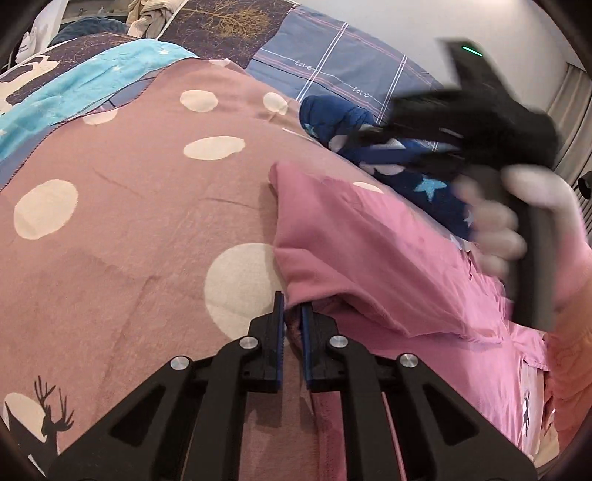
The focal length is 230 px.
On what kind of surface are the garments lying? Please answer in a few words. A fabric-covered bed
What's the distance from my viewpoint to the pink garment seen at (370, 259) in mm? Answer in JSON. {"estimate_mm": 149}
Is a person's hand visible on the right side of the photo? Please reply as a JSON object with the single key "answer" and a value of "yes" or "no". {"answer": "yes"}
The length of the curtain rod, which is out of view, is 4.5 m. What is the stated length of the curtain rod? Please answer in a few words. 4.5 m
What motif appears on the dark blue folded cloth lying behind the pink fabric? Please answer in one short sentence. The dark blue cloth is printed with lighter-coloured stars.
